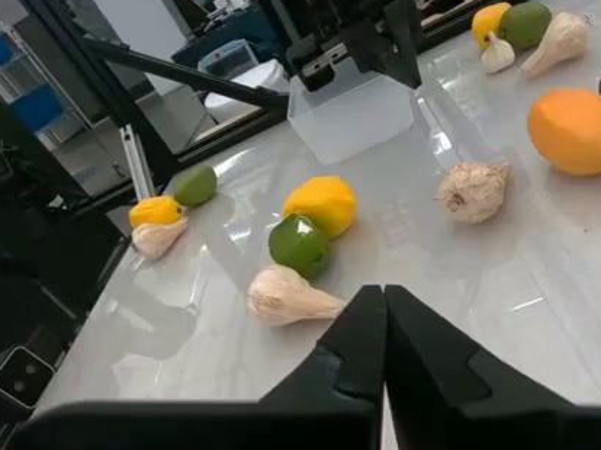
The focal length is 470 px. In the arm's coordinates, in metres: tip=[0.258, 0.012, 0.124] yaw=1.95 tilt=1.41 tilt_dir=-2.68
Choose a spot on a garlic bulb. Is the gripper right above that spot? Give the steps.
Garlic bulb: at (563, 42)
Spot straight below the gripper: below the picture
Gap right in the picture ≈ 0.166 m
Gap up in the picture ≈ 0.372 m
Picture right, in the arm's axes = (cos(yaw), sin(yaw)) = (cos(1.95), sin(1.95)) = (-0.370, 0.929)
Picture up, in the arm's axes = (-sin(yaw), cos(yaw)) = (-0.929, -0.370)
Move = gap right × picture right + gap up × picture up = 0.166 × (-0.370, 0.929) + 0.372 × (-0.929, -0.370) = (-0.407, 0.017) m
Target = tip + move = (0.258, 0.012) + (-0.407, 0.017) = (-0.149, 0.029) m
Distance to move = √((-0.407)² + 0.017²) = 0.407 m
Lined up (within 0.02 m)? 0.407 ≥ 0.02, so no
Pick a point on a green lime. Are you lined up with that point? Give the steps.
Green lime: at (299, 241)
Spot straight below the gripper: below the picture
Gap right in the picture ≈ -0.093 m
Gap up in the picture ≈ 0.204 m
Picture right, in the arm's axes = (cos(yaw), sin(yaw)) = (cos(1.95), sin(1.95)) = (-0.370, 0.929)
Picture up, in the arm's axes = (-sin(yaw), cos(yaw)) = (-0.929, -0.370)
Move = gap right × picture right + gap up × picture up = -0.093 × (-0.370, 0.929) + 0.204 × (-0.929, -0.370) = (-0.155, -0.162) m
Target = tip + move = (0.258, 0.012) + (-0.155, -0.162) = (0.103, -0.150) m
Distance to move = √((-0.155)² + (-0.162)²) = 0.224 m
Lined up (within 0.02 m)? 0.224 ≥ 0.02, so no
